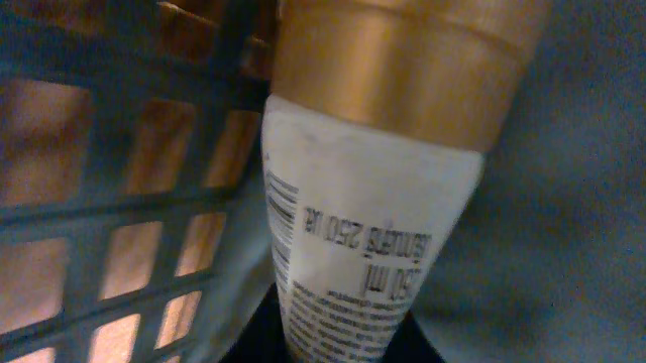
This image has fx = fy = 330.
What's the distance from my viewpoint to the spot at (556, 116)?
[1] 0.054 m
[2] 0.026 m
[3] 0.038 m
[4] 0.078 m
[4]
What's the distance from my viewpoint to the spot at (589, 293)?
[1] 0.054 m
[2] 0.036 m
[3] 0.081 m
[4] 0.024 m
[3]
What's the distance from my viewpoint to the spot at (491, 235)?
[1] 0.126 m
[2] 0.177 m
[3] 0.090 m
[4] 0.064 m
[3]
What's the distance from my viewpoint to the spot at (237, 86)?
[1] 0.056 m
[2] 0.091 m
[2]
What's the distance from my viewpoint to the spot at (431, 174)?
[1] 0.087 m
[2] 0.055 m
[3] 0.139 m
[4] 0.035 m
[2]
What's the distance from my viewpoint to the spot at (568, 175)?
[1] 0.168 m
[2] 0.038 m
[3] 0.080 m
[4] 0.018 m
[3]
